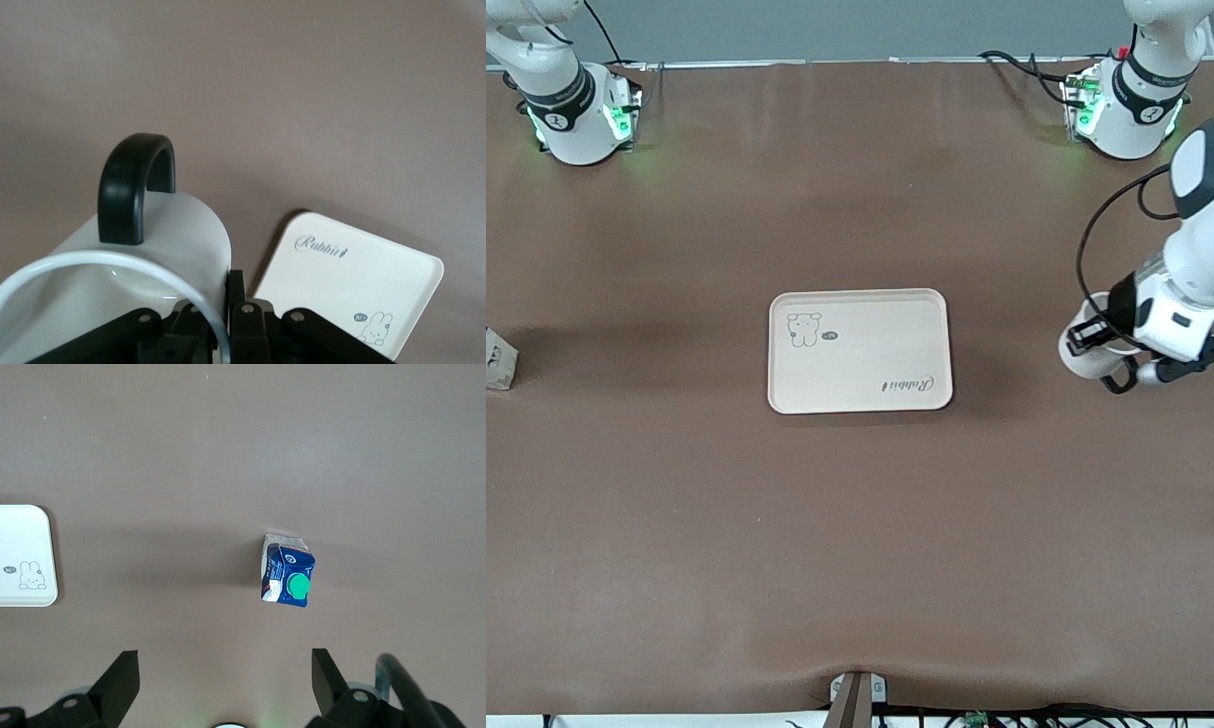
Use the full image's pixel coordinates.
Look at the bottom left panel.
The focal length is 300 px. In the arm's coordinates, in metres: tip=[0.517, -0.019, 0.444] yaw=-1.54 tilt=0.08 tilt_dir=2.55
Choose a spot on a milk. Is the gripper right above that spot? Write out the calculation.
Milk: pixel (287, 571)
Spot straight below the gripper: (247, 536)
Gap right in the picture ≈ 0.060 m
Gap up in the picture ≈ -0.022 m
Picture right, in the arm's axes = (cos(yaw), sin(yaw)) = (cos(-1.54), sin(-1.54)) = (0.031, -1.000)
Picture up, in the arm's axes = (-sin(yaw), cos(yaw)) = (1.000, 0.031)
Move = gap right × picture right + gap up × picture up = 0.060 × (0.031, -1.000) + (-0.022) × (1.000, 0.031) = (-0.020, -0.061) m
Goal = tip + move = (0.517, -0.019) + (-0.020, -0.061) = (0.497, -0.080) m
Distance to move = √((-0.020)² + (-0.061)²) = 0.064 m
Lined up (within 0.02 m)? 0.064 ≥ 0.02, so no
